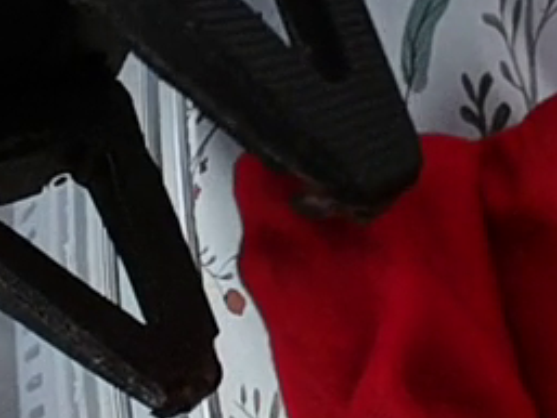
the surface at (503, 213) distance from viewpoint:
4.4 in
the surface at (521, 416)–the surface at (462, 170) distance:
1.6 in
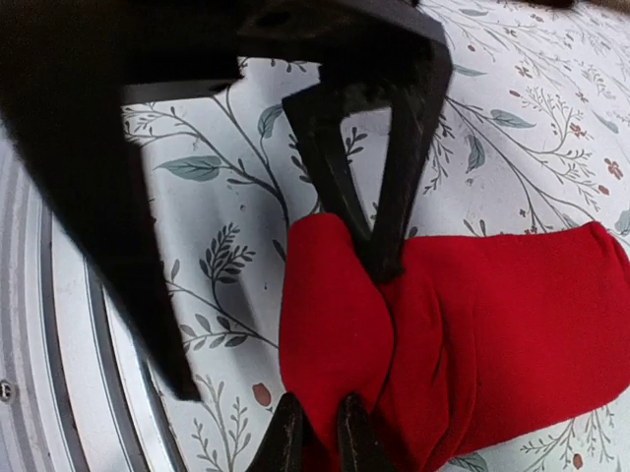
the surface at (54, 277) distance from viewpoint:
4.8 in
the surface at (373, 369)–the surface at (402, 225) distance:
1.7 in
